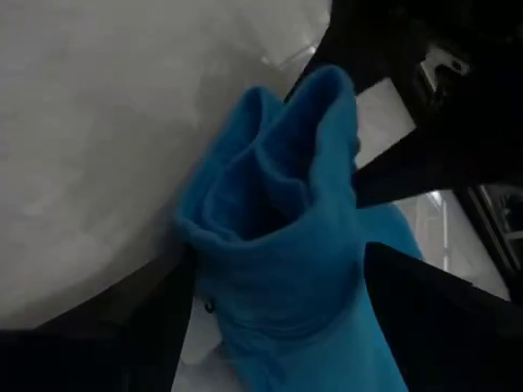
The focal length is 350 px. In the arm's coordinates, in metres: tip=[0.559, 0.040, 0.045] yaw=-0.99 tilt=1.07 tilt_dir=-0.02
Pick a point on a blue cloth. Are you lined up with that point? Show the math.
Blue cloth: at (274, 218)
Where the gripper would land if lowered straight down: (287, 261)
Gap right in the picture ≈ 0.008 m (measured in the arm's xy plane; from this camera angle, the point appears left of the landing spot)
Gap up in the picture ≈ 0.021 m
Picture right, in the arm's axes = (cos(yaw), sin(yaw)) = (cos(-0.99), sin(-0.99)) = (0.549, -0.836)
Picture up, in the arm's axes = (-sin(yaw), cos(yaw)) = (0.836, 0.549)
Move = gap right × picture right + gap up × picture up = 0.008 × (0.549, -0.836) + 0.021 × (0.836, 0.549) = (0.022, 0.005) m
Target = tip + move = (0.559, 0.040) + (0.022, 0.005) = (0.581, 0.045) m
Length of the move = √(0.022² + 0.005²) = 0.023 m
Lined up (within 0.02 m)? 0.023 ≥ 0.02, so no
